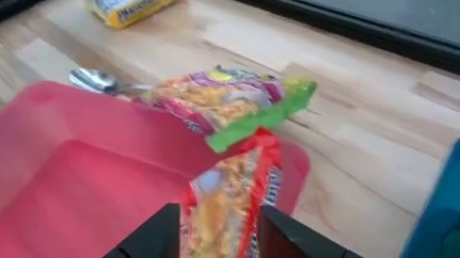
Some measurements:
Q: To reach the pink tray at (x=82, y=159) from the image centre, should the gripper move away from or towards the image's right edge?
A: Away from.
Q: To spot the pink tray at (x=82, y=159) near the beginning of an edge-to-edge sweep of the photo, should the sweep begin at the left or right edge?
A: Left.
